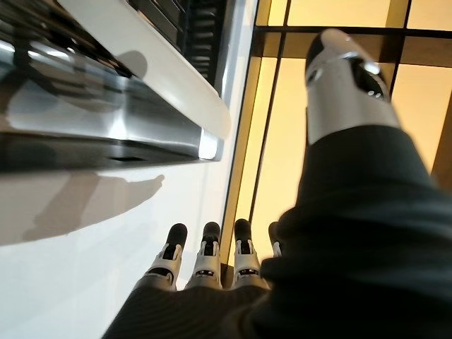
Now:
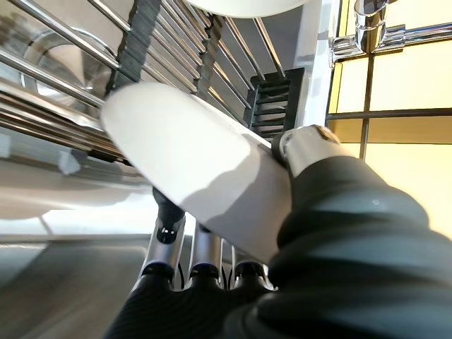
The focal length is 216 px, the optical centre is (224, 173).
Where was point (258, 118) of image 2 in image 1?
[192, 24]
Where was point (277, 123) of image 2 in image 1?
[208, 31]
